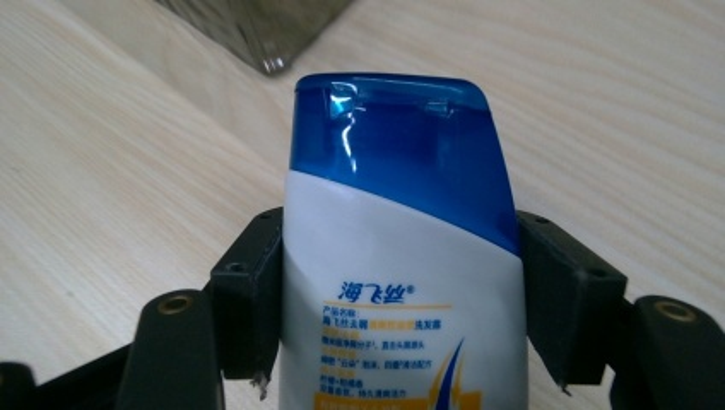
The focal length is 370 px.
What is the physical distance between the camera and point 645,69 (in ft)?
0.58

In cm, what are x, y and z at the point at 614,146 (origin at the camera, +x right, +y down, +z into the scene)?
(11.5, -2.7, 16.6)

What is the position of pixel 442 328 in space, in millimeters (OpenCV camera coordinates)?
(16, 24, 72)

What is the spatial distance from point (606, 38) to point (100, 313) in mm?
263

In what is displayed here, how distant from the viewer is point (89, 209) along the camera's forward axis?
6.37 inches

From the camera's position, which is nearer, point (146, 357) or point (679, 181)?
point (146, 357)

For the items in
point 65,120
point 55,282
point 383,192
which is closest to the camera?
point 383,192

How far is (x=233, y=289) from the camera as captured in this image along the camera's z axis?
68 mm

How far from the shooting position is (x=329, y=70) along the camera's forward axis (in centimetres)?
18.1

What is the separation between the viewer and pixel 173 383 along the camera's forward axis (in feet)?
0.16

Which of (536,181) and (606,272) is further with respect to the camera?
(536,181)

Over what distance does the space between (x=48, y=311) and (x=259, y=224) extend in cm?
12.4

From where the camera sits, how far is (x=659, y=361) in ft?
0.18

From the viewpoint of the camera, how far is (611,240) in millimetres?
153

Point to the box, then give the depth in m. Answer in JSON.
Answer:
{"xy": [255, 31], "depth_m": 0.150}

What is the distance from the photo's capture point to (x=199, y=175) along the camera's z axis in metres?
0.17

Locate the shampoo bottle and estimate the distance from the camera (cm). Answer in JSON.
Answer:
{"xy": [402, 255], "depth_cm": 7.4}

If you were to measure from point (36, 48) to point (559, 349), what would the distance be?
25.9 centimetres
